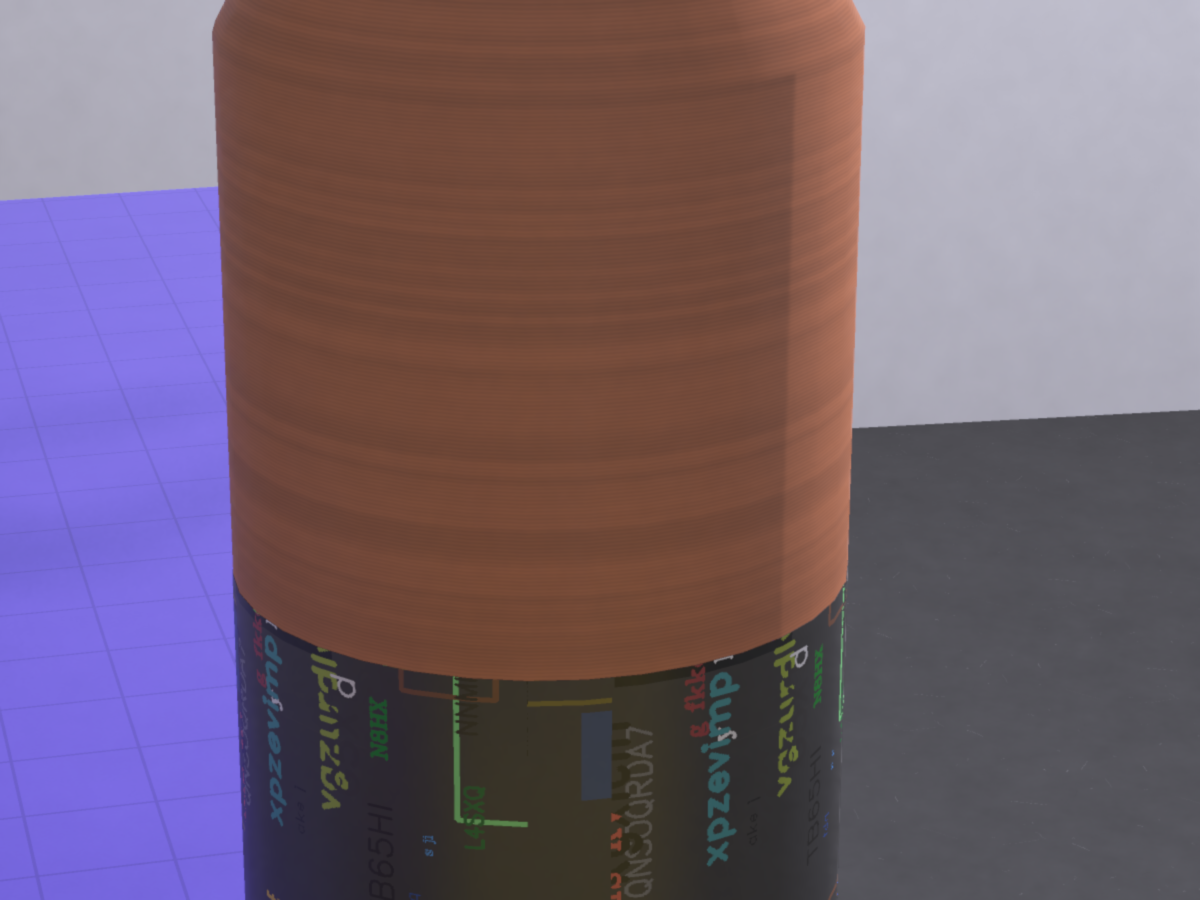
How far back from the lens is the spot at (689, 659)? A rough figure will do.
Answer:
The camera is separated from the spot at (689, 659) by 41 centimeters.
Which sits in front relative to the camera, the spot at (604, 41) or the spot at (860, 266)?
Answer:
Between the spot at (604, 41) and the spot at (860, 266), the one that comes first in depth is the spot at (604, 41).
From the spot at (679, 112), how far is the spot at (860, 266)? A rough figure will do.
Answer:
From the spot at (679, 112) to the spot at (860, 266) it is 298 centimeters.
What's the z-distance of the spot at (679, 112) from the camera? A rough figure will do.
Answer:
The estimated depth of the spot at (679, 112) from the camera is 38 centimeters.
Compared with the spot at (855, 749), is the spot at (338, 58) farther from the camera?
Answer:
No
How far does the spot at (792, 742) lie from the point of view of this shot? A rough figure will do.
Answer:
The depth at the spot at (792, 742) is 42 centimeters.
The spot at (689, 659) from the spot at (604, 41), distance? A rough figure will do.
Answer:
The distance from the spot at (689, 659) to the spot at (604, 41) is 8 centimeters.
